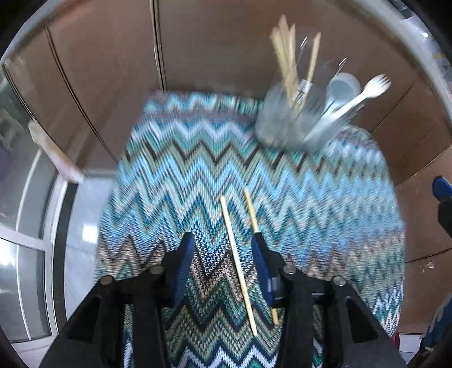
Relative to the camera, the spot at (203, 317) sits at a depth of 165 mm.
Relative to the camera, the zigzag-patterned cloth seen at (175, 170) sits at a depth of 232 mm.
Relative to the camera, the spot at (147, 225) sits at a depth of 199 mm.
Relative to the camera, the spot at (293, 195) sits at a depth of 240 mm.
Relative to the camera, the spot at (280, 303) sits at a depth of 61 mm.
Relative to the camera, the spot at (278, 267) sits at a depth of 74 mm.
